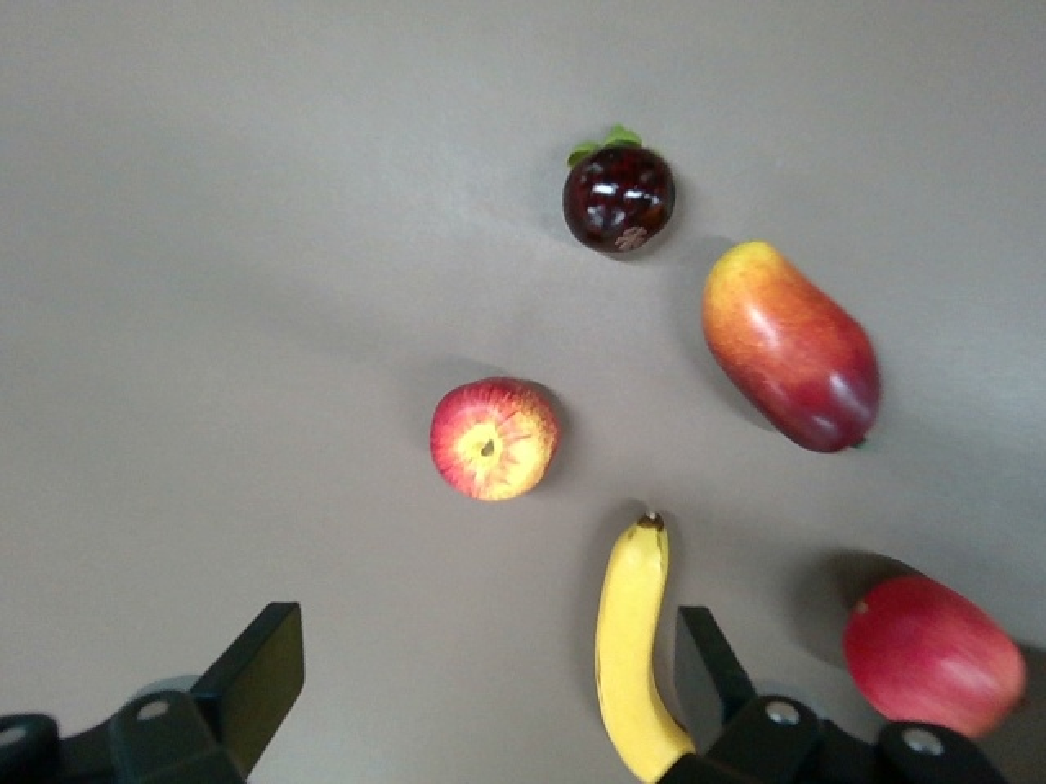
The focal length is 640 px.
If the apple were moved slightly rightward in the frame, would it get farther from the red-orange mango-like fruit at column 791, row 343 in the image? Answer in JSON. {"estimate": "no"}
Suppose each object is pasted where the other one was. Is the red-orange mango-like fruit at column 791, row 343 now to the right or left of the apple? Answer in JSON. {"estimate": "left"}
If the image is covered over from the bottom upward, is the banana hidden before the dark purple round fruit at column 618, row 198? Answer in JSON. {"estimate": "yes"}
